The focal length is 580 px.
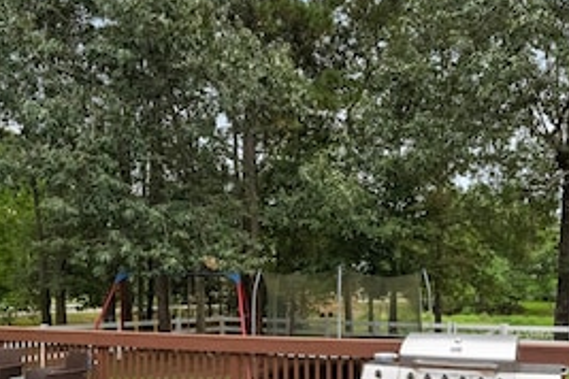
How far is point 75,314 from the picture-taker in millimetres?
32355

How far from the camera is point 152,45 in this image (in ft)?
33.8

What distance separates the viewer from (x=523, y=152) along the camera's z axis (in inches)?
405

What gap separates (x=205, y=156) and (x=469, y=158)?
4.93m

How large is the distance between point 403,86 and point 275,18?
2.70 meters

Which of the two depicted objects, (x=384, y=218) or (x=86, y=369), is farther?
(x=384, y=218)

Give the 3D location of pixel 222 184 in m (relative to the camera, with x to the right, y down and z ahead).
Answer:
(-1.09, -0.03, 11.89)

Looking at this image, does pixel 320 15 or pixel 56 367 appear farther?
pixel 320 15

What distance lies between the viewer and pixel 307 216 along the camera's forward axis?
11.4m

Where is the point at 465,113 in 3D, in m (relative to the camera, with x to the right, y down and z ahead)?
(3.21, -1.30, 10.07)

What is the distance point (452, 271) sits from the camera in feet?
47.6

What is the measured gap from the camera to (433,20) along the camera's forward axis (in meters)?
10.1

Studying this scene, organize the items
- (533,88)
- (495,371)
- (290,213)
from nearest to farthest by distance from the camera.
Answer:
(495,371)
(533,88)
(290,213)

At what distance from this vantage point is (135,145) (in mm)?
10584

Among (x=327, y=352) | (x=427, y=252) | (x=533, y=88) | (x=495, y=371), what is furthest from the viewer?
(x=427, y=252)

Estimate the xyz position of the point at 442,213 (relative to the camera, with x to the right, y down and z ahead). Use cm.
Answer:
(370, 57, 1311)

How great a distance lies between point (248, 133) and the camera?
1146 cm

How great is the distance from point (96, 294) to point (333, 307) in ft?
35.6

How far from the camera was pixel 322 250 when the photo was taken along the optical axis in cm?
1332

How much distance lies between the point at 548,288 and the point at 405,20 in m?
18.6

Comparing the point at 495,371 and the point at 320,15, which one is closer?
the point at 495,371

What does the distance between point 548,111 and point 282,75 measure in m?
4.69

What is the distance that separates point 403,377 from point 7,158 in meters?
8.79
